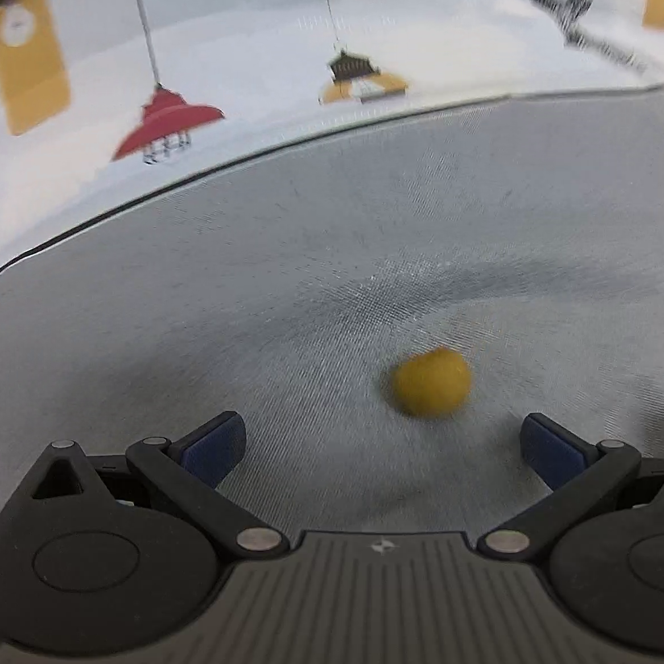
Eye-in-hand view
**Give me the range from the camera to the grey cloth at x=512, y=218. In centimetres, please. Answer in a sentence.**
The camera sees the grey cloth at x=512, y=218 at a depth of 20.7 cm.

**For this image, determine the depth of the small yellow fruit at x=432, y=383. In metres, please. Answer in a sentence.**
Seen from the camera, the small yellow fruit at x=432, y=383 lies at a depth of 0.152 m.

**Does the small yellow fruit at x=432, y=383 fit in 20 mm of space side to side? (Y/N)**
N

